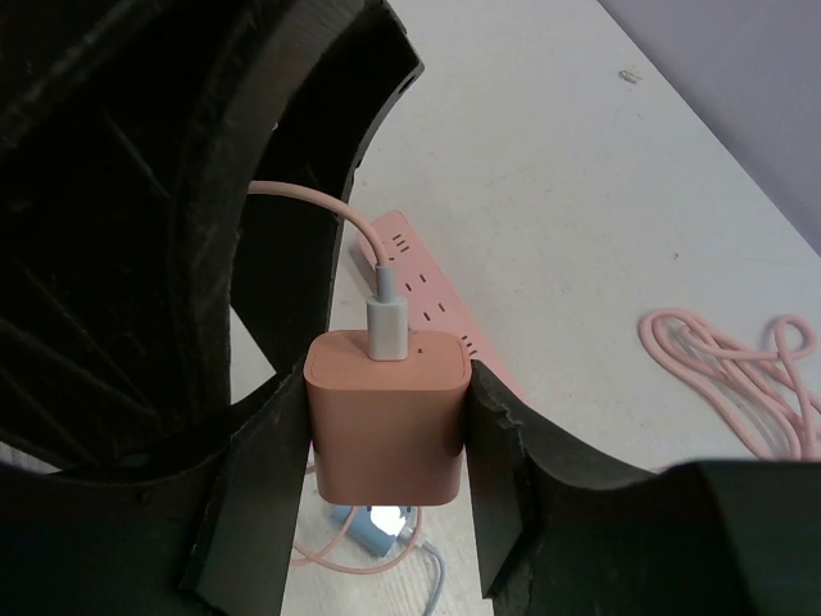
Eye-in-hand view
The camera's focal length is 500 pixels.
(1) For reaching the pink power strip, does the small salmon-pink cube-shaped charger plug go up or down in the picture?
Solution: Up
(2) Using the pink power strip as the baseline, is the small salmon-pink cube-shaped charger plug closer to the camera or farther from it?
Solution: Closer
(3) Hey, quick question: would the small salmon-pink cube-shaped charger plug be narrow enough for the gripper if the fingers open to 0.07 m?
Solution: Yep
